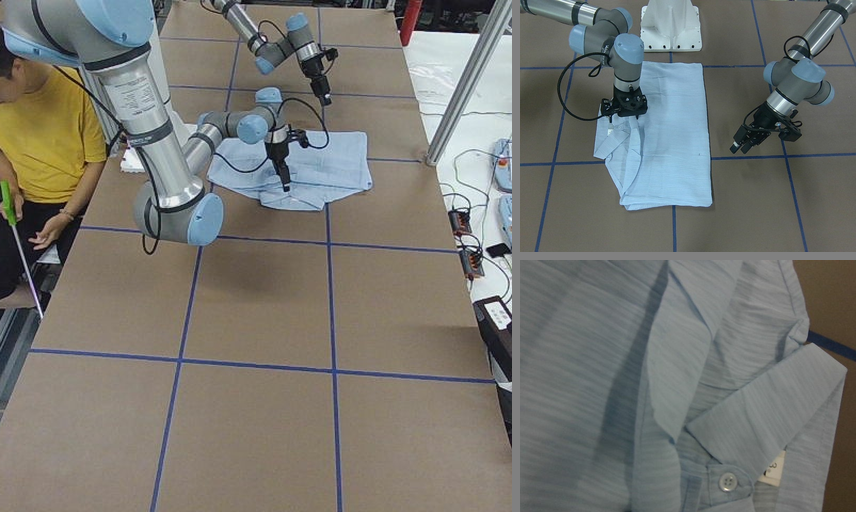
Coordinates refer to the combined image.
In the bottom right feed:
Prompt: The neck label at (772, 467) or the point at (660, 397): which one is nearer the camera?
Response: the point at (660, 397)

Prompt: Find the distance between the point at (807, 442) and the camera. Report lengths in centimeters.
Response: roughly 18.0 cm

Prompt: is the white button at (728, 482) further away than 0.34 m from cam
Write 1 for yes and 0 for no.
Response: 0

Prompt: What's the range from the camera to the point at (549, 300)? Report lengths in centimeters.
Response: roughly 14.3 cm

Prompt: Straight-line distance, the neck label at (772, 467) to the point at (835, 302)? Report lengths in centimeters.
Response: roughly 14.7 cm

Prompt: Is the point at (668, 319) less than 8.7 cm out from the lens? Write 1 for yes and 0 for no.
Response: 0

